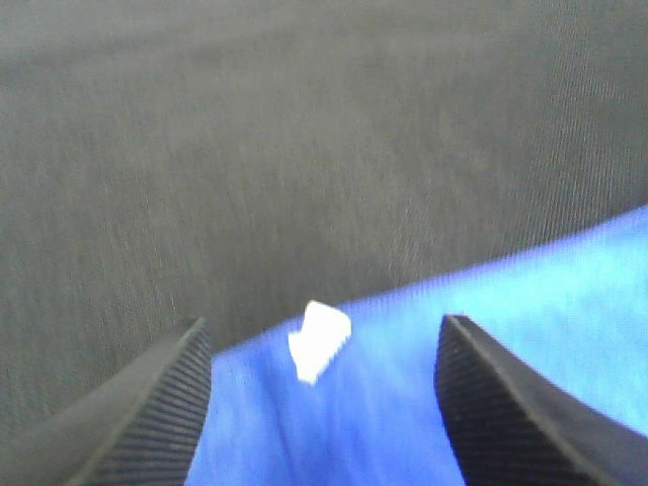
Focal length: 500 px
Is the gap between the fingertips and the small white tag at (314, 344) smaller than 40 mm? Nope
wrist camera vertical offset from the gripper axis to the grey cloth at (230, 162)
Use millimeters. Up 4 mm
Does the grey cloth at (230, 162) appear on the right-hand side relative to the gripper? Nope
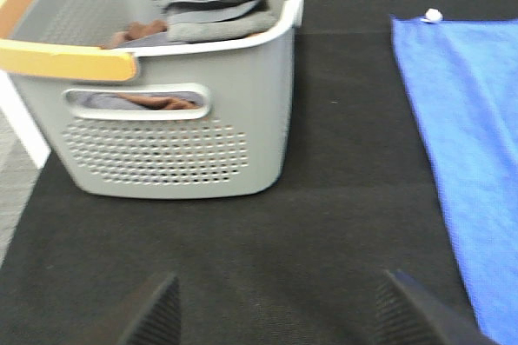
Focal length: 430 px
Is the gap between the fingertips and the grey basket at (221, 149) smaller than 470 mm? Yep
